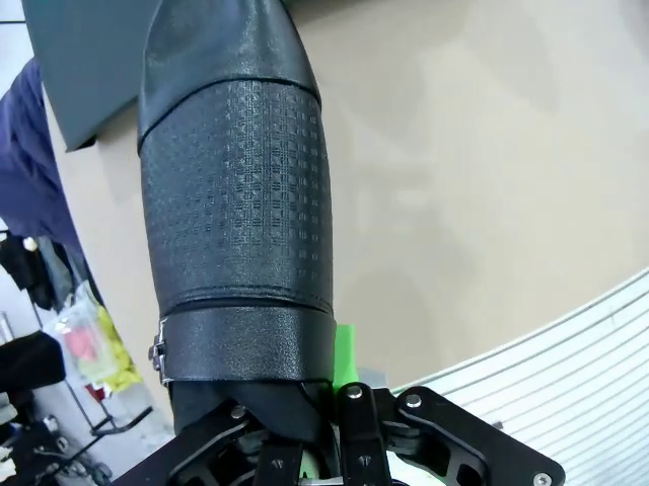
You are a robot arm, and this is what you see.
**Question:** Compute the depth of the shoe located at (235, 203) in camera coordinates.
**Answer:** 10.5 centimeters

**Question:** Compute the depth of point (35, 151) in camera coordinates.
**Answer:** 59.5 centimeters

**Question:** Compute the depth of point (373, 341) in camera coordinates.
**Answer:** 34.2 centimeters

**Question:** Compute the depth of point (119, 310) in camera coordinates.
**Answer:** 38.6 centimeters

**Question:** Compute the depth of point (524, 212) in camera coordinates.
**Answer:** 30.4 centimeters

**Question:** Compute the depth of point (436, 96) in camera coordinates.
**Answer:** 30.3 centimeters

